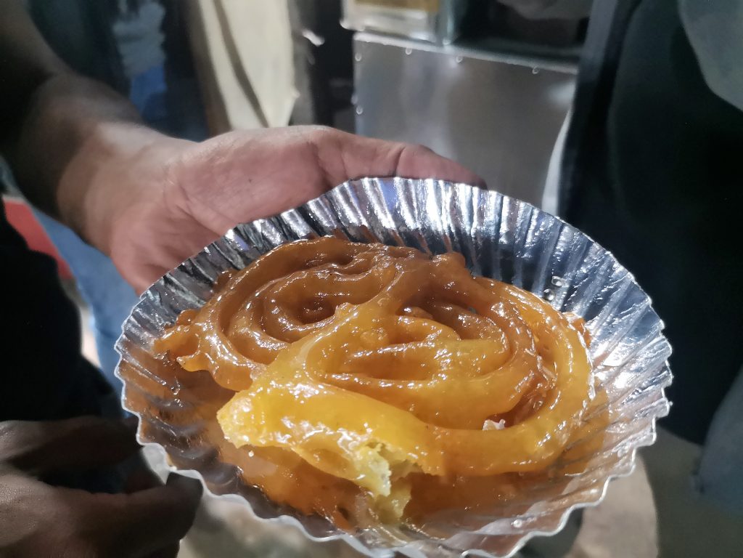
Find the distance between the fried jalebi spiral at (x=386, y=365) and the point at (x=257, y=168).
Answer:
~117 mm
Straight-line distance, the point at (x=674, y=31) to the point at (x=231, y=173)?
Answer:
I'd say 168 mm.
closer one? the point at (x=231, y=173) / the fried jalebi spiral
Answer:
The fried jalebi spiral sits closer.
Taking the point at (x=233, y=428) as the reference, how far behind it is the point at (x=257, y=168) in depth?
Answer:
Close to 99 mm.
